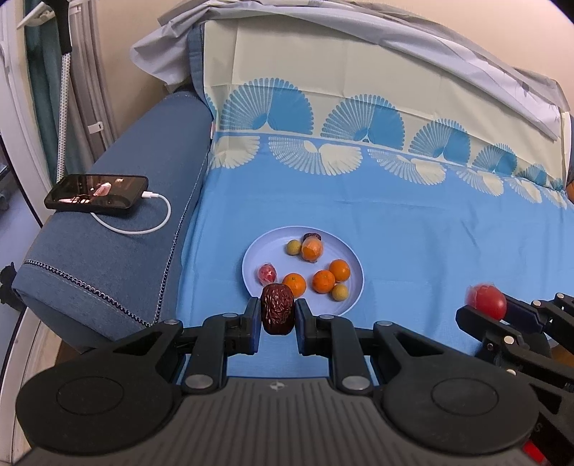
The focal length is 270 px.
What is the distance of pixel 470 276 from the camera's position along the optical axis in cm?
45.5

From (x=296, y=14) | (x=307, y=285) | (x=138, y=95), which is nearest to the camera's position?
(x=307, y=285)

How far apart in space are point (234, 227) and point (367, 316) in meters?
0.301

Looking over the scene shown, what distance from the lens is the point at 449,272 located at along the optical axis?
46.3cm

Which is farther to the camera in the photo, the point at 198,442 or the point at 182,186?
the point at 182,186

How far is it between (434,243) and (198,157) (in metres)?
0.572

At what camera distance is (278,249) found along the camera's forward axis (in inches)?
19.07

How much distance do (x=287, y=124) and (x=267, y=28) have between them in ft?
0.984

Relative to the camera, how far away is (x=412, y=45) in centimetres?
56.3

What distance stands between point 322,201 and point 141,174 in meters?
0.391

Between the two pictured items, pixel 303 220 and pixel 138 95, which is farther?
pixel 138 95

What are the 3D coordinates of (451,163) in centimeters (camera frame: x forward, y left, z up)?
(78.7, -62.0, 27.2)

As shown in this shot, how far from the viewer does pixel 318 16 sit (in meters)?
0.522

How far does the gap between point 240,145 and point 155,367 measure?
73.5cm

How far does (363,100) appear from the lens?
69.0cm

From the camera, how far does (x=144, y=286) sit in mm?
311

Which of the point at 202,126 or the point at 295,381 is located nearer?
the point at 295,381

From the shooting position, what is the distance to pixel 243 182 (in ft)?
2.081

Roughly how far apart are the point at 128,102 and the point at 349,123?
83.9cm

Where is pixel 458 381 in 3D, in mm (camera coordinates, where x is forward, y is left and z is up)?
(51, -47, -37)

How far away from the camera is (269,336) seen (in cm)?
37.0

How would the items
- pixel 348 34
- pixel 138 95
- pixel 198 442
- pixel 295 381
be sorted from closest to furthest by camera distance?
pixel 198 442, pixel 295 381, pixel 348 34, pixel 138 95

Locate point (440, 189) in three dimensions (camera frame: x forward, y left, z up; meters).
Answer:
(0.670, -0.470, 0.145)
